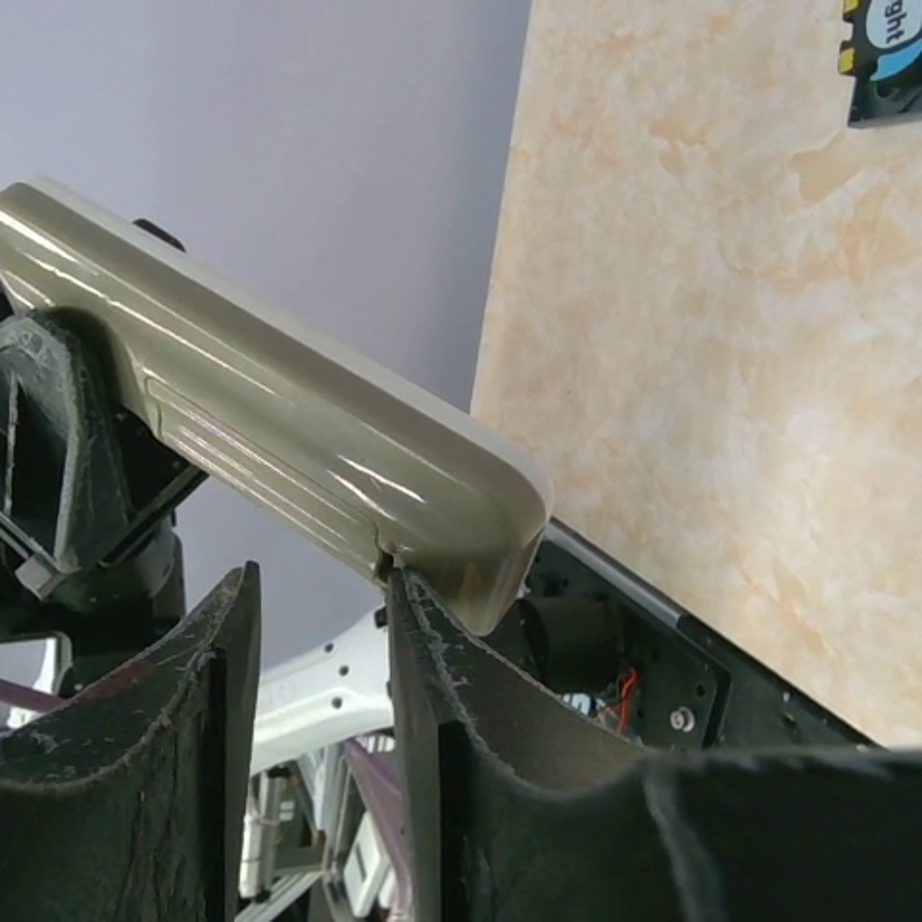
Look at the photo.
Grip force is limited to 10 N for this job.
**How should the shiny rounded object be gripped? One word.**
Gently

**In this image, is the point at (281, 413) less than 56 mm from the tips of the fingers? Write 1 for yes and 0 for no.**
1

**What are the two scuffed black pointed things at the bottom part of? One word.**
Gripper

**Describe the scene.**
A glossy object with rounded corners is held by a dark gripper on the left, next to a cream marbled surface. Two scuffed black gripper jaws reach in from the bottom. Robot parts with a red wire and some metal framing are visible lower down, and a black item with printed letters sits at the top right.

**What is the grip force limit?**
The grip force limit is 10 N.

